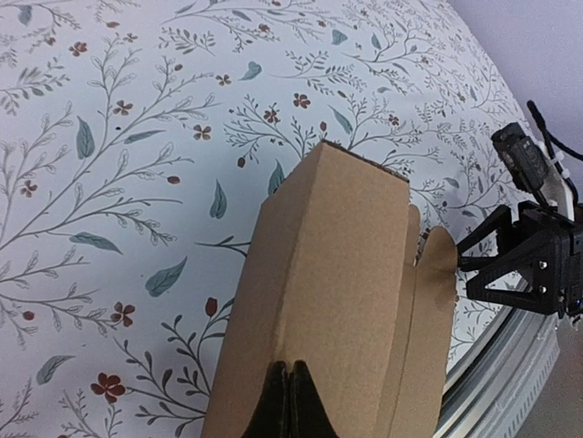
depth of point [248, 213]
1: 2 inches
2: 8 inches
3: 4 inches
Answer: 2
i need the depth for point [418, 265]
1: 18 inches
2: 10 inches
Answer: 2
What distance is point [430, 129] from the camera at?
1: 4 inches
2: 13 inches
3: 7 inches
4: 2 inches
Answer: 2
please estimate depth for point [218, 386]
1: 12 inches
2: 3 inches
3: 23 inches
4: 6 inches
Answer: 4
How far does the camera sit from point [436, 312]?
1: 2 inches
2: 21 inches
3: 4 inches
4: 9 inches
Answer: 4
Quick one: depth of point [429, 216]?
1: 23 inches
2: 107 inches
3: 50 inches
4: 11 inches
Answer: 4
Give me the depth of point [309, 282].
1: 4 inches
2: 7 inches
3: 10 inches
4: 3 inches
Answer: 1
